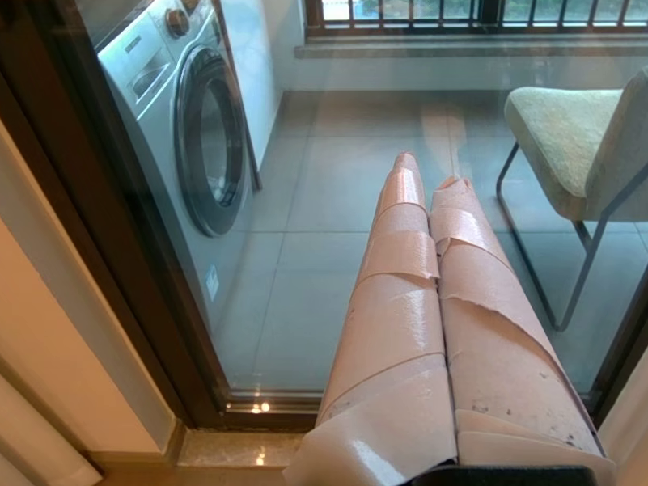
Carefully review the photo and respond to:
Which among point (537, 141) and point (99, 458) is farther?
point (99, 458)

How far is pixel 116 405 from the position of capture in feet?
3.503

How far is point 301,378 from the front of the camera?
4.297 ft

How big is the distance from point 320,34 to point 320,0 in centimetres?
4.5

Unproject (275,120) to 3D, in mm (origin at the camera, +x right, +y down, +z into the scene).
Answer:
(-71, -182, 802)

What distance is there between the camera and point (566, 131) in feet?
2.393

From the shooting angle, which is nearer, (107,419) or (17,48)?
(17,48)

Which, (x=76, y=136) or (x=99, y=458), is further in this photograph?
(x=99, y=458)

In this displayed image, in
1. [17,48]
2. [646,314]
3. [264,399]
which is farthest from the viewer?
[264,399]

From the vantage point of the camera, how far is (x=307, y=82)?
75.1cm

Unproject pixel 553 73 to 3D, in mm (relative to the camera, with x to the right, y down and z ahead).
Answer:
(308, -227, 674)

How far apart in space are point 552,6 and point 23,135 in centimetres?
70.0

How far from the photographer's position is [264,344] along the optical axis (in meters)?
1.225

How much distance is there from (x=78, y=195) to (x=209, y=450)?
81.3cm

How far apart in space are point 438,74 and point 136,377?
813mm

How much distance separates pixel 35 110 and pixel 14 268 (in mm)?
233

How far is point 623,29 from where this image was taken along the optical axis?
61.5 cm

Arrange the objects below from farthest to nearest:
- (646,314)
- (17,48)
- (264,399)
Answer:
(264,399)
(646,314)
(17,48)

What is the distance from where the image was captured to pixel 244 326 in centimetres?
118.5

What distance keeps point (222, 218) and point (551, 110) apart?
57.5cm

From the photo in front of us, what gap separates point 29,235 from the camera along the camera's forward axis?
0.788 meters

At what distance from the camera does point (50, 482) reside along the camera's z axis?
46.27 inches

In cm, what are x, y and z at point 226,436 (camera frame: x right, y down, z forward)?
(-24.4, 49.6, 138.2)
